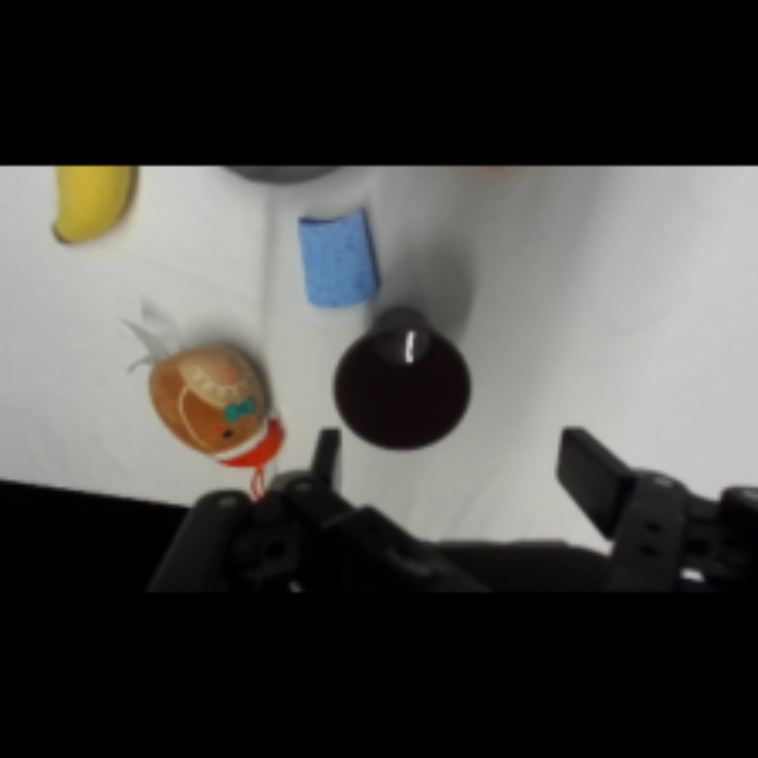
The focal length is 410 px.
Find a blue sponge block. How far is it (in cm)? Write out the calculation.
Location: (336, 255)
Opposite edges: (331, 223), (346, 306)
Size in pixels = √((346 − 331)² + (306 − 223)²) = 84 px
Actual size ≈ 6.7 cm
Depth = focal length × actual size ÷ size in pixels = 410 × 6.7 ÷ 84 = 32.7 cm
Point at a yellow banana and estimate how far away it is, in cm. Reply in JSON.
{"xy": [93, 197], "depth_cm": 33.3}
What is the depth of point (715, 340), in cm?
38.2
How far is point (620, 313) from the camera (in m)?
0.379
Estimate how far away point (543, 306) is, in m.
0.381
